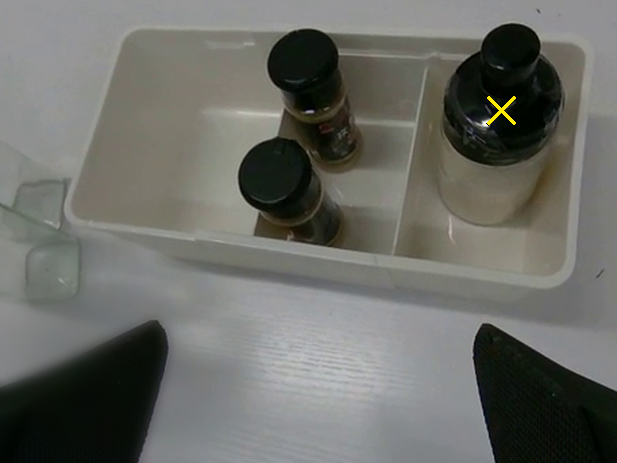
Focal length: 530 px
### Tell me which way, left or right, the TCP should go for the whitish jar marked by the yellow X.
The whitish jar marked by the yellow X? right.

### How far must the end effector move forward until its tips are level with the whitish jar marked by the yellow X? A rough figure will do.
I'd say 137 millimeters.

